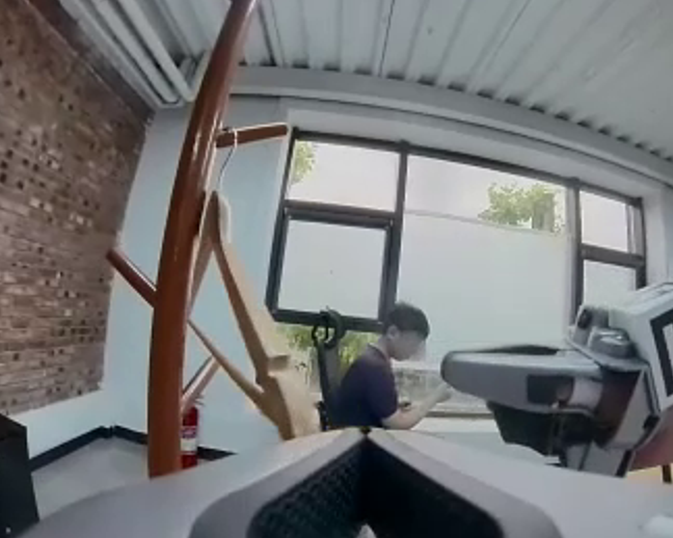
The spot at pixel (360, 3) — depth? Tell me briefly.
About 4.9 ft.
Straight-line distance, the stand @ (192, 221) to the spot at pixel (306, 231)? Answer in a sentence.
They're about 7.1 ft apart.
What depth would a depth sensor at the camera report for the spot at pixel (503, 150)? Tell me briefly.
7.4 ft or so.
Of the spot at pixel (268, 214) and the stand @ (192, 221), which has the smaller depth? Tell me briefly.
The stand @ (192, 221), by the look of it.
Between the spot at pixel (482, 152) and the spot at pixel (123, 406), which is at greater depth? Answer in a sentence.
The spot at pixel (482, 152) is the more distant one.
